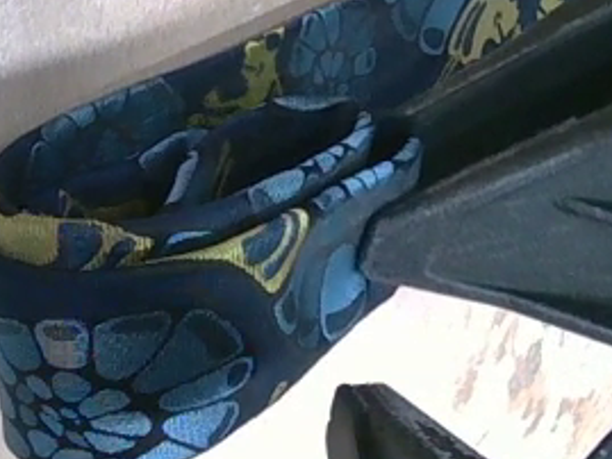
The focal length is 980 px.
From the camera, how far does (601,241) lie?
0.598 feet

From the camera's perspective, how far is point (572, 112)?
19.7cm

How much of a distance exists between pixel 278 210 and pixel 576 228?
0.06 meters

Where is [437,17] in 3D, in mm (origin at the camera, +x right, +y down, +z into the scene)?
(29, -49, 232)

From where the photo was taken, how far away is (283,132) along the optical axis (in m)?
0.18

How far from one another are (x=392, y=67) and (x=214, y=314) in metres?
0.10

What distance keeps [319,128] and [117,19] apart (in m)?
0.04

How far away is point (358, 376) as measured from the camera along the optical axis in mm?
275

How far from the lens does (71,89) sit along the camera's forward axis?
0.17 m

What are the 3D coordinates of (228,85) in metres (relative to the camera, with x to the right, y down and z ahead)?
(-0.015, -0.028, 0.187)

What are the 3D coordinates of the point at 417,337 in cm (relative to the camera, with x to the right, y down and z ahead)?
(3.2, 3.2, 29.6)

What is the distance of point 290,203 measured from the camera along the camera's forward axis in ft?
0.51

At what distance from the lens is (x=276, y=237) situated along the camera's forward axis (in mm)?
152

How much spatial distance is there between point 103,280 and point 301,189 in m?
0.04

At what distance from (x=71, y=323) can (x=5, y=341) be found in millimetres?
13

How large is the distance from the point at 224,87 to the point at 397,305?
4.48 inches

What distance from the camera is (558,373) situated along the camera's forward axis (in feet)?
1.30

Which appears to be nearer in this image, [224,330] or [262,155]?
[224,330]

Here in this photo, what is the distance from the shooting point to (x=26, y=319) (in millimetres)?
141
